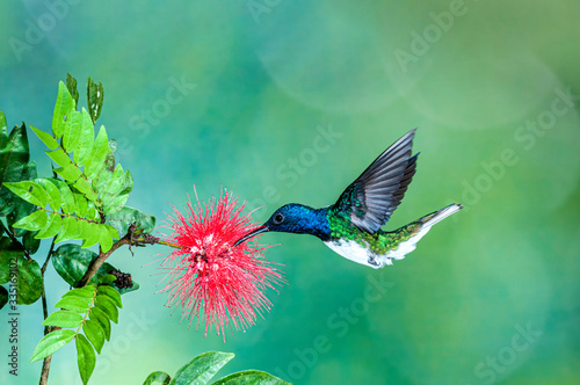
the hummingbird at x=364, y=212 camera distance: 42.3 cm
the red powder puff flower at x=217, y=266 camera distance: 37.1 cm
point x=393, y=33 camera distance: 57.4 cm
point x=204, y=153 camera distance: 52.6 cm
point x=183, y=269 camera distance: 37.2 cm
